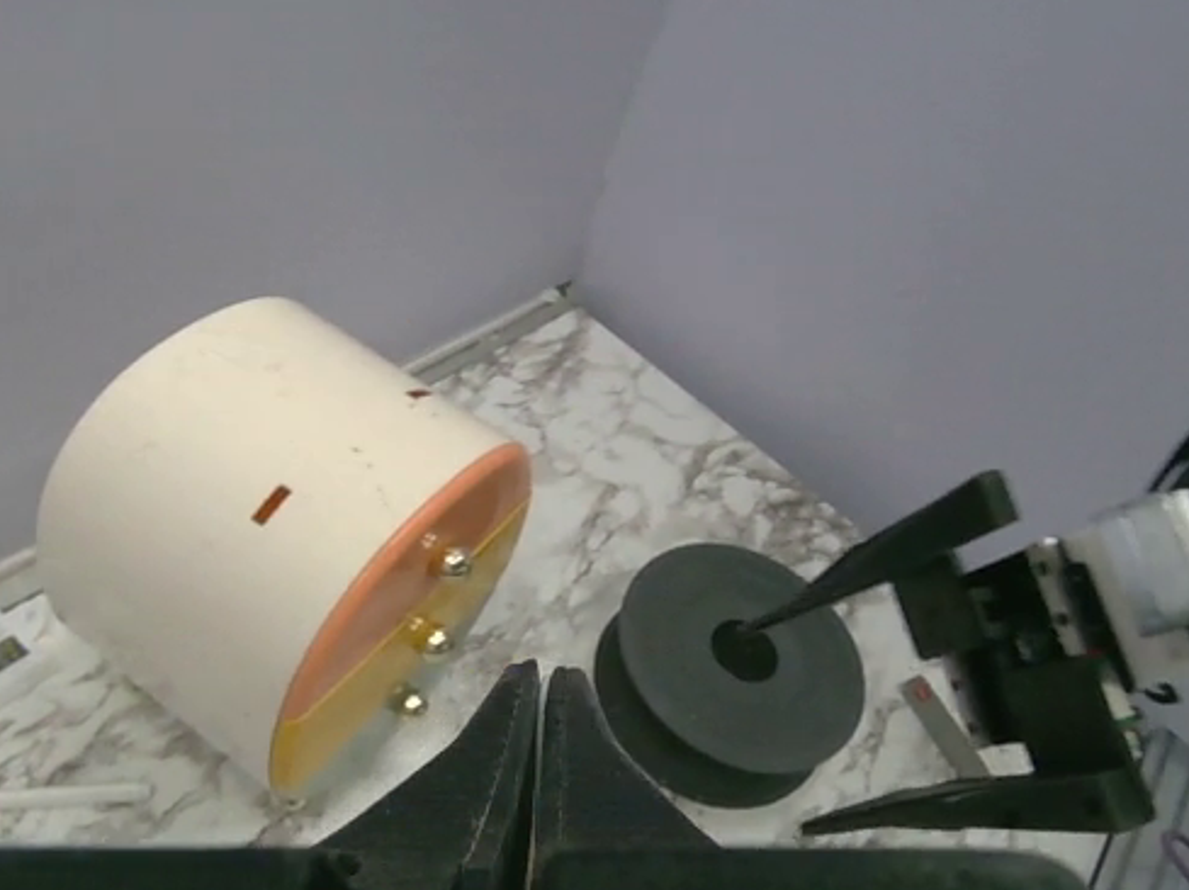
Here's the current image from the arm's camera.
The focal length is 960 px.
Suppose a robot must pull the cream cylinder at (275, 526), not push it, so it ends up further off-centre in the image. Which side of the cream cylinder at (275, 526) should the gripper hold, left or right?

left

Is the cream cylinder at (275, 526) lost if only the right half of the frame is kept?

yes

